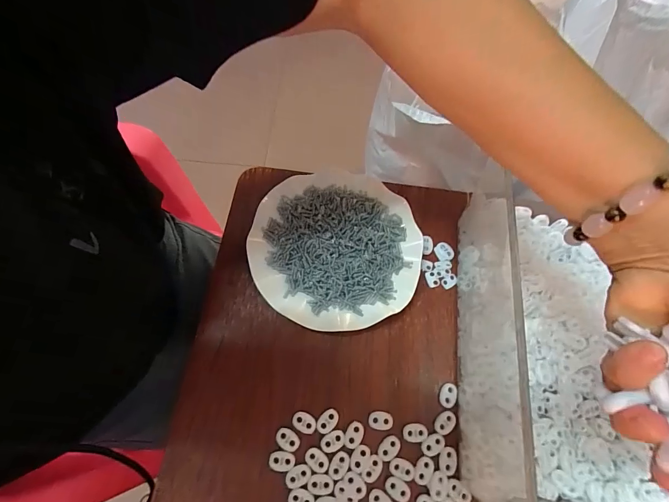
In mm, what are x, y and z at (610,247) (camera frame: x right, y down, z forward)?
(141, -2, 173)

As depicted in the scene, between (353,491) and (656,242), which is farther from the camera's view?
(353,491)

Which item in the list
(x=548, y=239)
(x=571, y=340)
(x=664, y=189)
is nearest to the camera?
(x=664, y=189)

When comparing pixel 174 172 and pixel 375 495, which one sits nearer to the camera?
pixel 375 495

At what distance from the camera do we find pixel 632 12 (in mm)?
505

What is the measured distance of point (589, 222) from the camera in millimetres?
171

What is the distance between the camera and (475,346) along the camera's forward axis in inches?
12.55

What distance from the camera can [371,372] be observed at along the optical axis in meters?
0.343

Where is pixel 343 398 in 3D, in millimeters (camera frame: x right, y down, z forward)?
(9, 143, 329)

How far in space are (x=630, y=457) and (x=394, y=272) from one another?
26.8 cm

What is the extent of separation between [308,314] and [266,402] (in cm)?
9.1

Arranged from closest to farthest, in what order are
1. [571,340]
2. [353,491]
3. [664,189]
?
[664,189], [353,491], [571,340]

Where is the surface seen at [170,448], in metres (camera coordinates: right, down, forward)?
(-0.148, 0.179, 0.307)

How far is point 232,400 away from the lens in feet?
1.062

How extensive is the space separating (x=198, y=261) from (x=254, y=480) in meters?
0.284

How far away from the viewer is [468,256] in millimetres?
387

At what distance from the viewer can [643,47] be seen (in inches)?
20.33

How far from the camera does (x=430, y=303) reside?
14.65 inches

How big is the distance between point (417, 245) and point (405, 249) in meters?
0.014

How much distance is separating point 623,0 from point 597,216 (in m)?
0.581

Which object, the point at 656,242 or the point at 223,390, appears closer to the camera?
the point at 656,242

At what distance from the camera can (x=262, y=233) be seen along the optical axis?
0.375 metres

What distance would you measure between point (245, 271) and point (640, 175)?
32.4 centimetres
